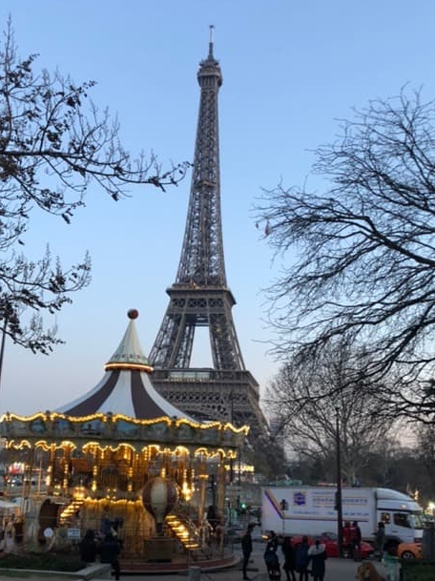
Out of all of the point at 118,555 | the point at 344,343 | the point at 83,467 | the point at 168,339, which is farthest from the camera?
the point at 168,339

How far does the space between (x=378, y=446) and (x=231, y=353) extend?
2281 centimetres

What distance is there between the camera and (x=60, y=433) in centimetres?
2043

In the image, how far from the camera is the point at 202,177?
7766 cm

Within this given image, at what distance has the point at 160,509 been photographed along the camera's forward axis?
65.6 ft

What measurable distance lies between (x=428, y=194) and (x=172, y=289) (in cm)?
6105

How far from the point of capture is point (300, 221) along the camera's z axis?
975 centimetres

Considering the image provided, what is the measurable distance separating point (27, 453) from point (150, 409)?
193 inches

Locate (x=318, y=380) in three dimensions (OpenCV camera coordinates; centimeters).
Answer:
(146, 130, 970)

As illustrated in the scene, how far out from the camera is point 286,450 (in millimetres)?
68551

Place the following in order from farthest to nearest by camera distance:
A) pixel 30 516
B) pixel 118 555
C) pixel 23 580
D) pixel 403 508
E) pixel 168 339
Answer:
1. pixel 168 339
2. pixel 403 508
3. pixel 30 516
4. pixel 118 555
5. pixel 23 580

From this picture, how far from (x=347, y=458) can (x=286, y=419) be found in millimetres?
32872

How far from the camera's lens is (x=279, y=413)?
10958mm

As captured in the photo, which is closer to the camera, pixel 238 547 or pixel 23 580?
pixel 23 580

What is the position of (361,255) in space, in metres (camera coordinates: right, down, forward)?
(2.06, -0.51, 9.58)

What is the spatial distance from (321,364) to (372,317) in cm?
99

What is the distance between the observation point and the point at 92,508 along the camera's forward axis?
2110 centimetres

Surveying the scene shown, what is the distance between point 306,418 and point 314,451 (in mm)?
13453

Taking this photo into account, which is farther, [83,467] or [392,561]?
[83,467]

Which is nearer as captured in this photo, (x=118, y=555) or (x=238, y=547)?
(x=118, y=555)

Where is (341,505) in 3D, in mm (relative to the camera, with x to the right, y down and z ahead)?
(5464, 9443, 29491)

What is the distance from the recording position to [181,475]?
23863mm

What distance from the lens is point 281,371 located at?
34.1 ft
